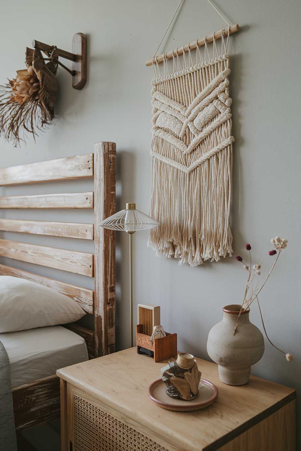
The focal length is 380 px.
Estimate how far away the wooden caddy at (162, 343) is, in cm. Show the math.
Edge pixels: (156, 306), (156, 362)
True size ≈ 22.0 cm
Size in the image = 362 - 306 = 56 px
Distance = focal length * true size / size in the image = 380 * 22.0 / 56 = 149.3 cm
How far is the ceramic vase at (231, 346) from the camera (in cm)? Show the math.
Edge pixels: (235, 304), (235, 386)
True size ≈ 24.5 cm
Size in the image = 386 - 304 = 82 px
Distance = focal length * true size / size in the image = 380 * 24.5 / 82 = 113.5 cm
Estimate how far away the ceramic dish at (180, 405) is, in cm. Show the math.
Edge pixels: (148, 395), (217, 395)
True size ≈ 19.5 cm
Size in the image = 217 - 148 = 69 px
Distance = focal length * true size / size in the image = 380 * 19.5 / 69 = 107.4 cm
